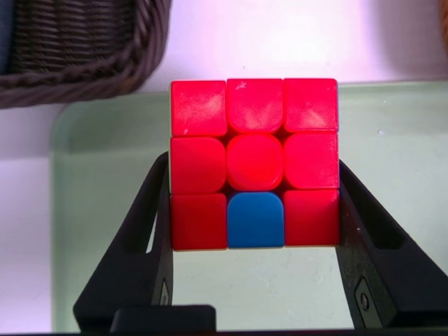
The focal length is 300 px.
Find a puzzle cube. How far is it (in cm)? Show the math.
Location: (254, 162)
Opposite edges: (170, 165), (338, 162)
Span in pixels = √((338 − 170)² + (165 − 162)²) = 168 px
Real span ≈ 5.9 cm
Depth = focal length × real span ÷ span in pixels = 300 × 5.9 ÷ 168 = 10.5 cm
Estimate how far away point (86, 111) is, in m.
0.235
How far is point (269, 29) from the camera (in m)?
0.261
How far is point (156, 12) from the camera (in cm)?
15.2
